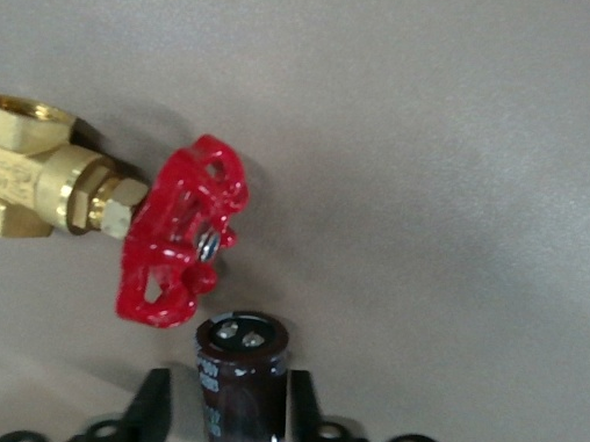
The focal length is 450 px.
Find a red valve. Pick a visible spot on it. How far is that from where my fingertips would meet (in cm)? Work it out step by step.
Where the fingertips would meet: pixel (228, 410), depth ≈ 16.4 cm
Red valve: pixel (178, 248), depth ≈ 9.7 cm
Ahead = object depth - fingertip depth = 9.7 - 16.4 = -6.7 cm
Right of the fingertips ≈ -0.7 cm
Down from the fingertips ≈ -6.0 cm
Distance = √(ahead² + right² + down²) = √((-6.7)² + (-0.7)² + (-6.0)²) = 9.0 cm
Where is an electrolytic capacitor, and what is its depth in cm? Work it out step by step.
Position in the image: (243, 411)
Opposite edges: (203, 413), (286, 411)
Size in the image = √((286 - 203)² + (413 - 411)²) = 83 px
True size ≈ 2.6 cm
Distance from the camera = focal length × true size / size in the image = 450 × 2.6 / 83 = 14.1 cm
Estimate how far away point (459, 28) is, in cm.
12.3
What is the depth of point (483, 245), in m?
0.146
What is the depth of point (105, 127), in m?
0.132
